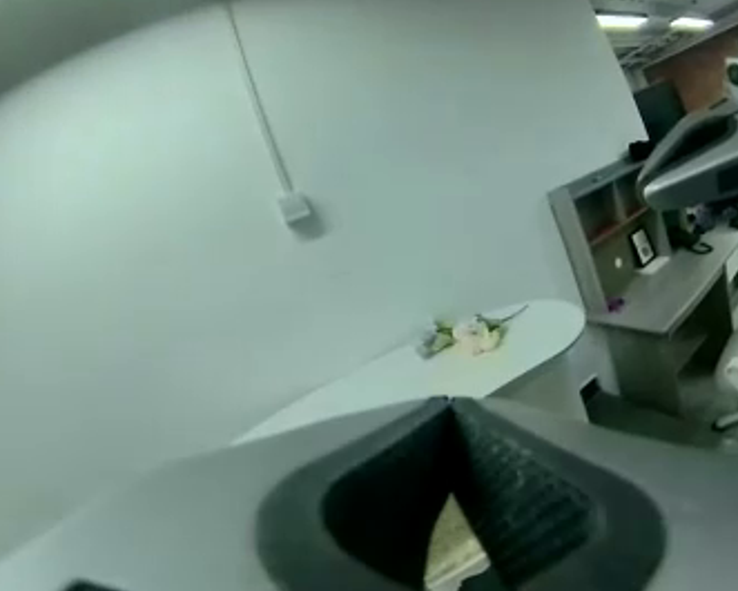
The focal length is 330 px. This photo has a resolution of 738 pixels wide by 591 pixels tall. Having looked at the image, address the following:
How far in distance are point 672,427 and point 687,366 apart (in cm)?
58.8

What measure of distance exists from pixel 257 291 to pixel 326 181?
1.375ft

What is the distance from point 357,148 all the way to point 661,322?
1321mm

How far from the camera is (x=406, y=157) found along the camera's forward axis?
44.97 inches

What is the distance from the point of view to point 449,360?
36.21 inches

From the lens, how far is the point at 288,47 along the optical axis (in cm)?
101.8

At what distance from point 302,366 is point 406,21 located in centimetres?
136.6

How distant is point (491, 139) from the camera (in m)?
1.197

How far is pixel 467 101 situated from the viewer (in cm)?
116.0

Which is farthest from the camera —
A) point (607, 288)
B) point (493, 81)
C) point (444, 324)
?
point (607, 288)

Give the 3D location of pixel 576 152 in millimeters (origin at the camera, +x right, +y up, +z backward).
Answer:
(965, 664, -1288)

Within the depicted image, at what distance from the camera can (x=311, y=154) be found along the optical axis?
3.551 feet

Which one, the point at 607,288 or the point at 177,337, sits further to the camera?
the point at 607,288

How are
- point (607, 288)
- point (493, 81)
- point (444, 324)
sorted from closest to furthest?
1. point (444, 324)
2. point (493, 81)
3. point (607, 288)

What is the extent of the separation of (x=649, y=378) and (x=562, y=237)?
75.8 cm

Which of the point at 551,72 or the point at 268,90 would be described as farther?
the point at 551,72

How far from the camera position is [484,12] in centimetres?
112.7

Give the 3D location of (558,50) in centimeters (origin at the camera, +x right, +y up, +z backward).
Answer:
(90.3, 122.5, -121.6)

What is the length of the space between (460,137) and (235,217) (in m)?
0.865

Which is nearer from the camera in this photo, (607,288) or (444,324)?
(444,324)

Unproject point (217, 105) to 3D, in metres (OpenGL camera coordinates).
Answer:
(-0.531, 0.598, -1.004)

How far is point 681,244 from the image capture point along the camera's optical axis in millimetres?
1340

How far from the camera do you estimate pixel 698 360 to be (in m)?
1.287
